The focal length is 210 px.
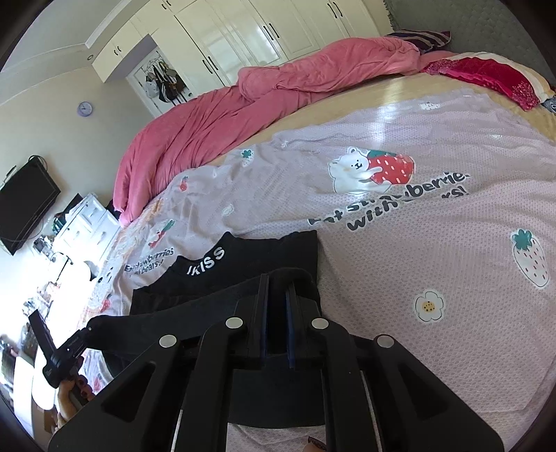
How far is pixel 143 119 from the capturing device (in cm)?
246.3

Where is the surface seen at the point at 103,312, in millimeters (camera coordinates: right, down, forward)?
(-499, 240, 429)

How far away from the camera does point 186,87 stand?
7.705 ft

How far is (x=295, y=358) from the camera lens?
0.062m

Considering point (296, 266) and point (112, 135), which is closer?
point (296, 266)

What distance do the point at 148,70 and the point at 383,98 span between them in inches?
133.03

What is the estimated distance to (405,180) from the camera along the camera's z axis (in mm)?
259

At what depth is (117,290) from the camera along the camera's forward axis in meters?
0.465

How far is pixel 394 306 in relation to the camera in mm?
171

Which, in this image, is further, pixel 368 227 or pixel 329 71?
pixel 329 71

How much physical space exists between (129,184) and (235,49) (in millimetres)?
2011

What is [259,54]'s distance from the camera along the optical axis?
179.3 cm

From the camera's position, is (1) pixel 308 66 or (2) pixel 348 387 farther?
(1) pixel 308 66

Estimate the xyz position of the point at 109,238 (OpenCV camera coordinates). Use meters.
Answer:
(-1.389, 0.079, 1.376)

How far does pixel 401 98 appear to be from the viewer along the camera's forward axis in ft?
1.608

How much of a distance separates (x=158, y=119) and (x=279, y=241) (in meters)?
0.963

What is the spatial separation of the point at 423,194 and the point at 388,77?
85.5 cm

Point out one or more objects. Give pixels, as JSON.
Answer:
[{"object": "red cloth", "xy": [487, 72]}]
